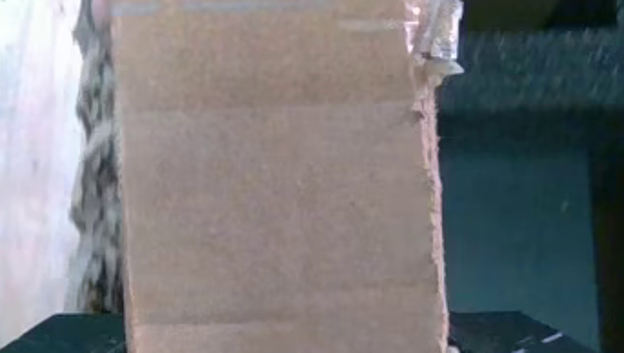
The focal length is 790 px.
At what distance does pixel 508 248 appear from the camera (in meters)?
0.512

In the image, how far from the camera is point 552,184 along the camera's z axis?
1.705ft

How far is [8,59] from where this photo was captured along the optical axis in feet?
1.485

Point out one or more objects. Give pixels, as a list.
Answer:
- box [271,177]

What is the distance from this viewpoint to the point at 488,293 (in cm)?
50.5
